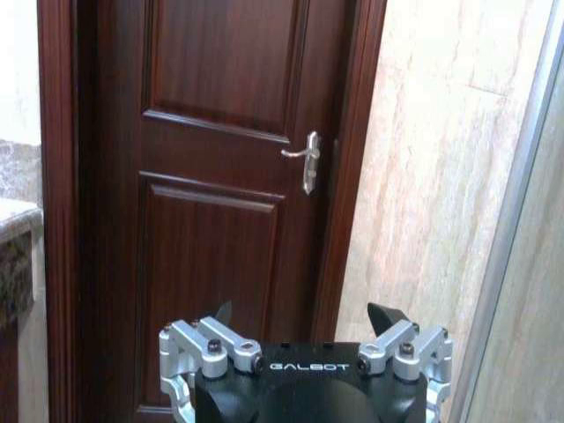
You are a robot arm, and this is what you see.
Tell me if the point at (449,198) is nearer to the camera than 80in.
Yes

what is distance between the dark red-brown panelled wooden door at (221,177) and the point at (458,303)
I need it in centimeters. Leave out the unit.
79.4

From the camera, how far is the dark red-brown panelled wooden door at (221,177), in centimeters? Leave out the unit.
84.1

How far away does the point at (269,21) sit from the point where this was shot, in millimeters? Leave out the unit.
785

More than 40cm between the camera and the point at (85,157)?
Yes

